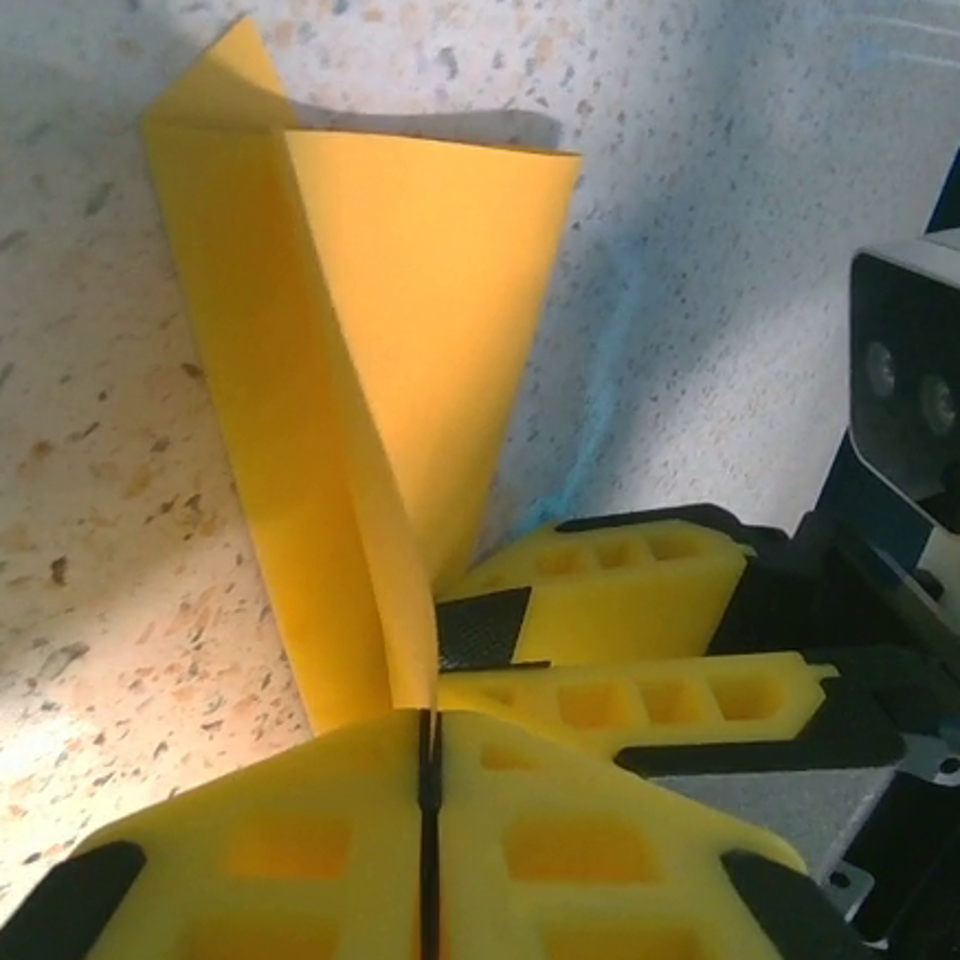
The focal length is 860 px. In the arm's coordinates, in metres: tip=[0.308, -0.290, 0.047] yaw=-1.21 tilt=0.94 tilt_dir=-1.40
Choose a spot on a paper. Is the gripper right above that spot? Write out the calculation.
Paper: pixel (363, 273)
Going straight down, the gripper lands at: (204, 602)
Offset right in the picture ≈ 0.031 m
Offset up in the picture ≈ 0.036 m
Picture right, in the arm's axes = (cos(yaw), sin(yaw)) = (cos(-1.21), sin(-1.21)) = (0.353, -0.936)
Picture up, in the arm's axes = (-sin(yaw), cos(yaw)) = (0.936, 0.353)
Move = offset right * picture right + offset up * picture up = 0.031 * (0.353, -0.936) + 0.036 * (0.936, 0.353) = (0.045, -0.016) m
Goal = tip + move = (0.308, -0.290) + (0.045, -0.016) = (0.353, -0.306) m
Distance to move = sqrt(0.045^2 + (-0.016)^2) = 0.048 m
Lined up (within 0.02 m)? 0.048 >= 0.02, so no
